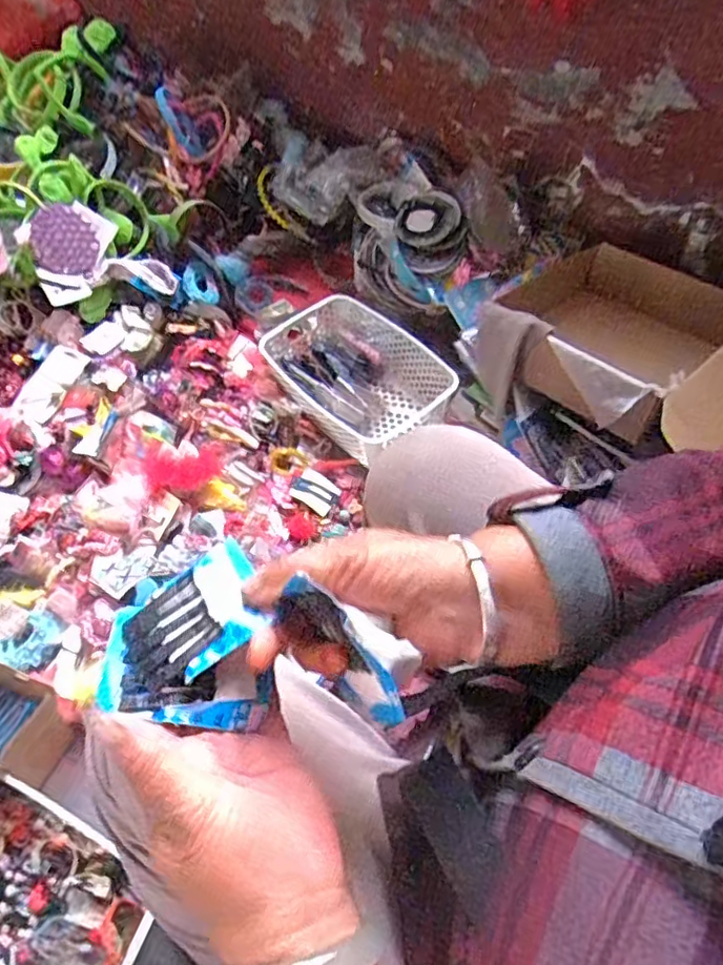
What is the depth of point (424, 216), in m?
1.000
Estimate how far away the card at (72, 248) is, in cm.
98.0
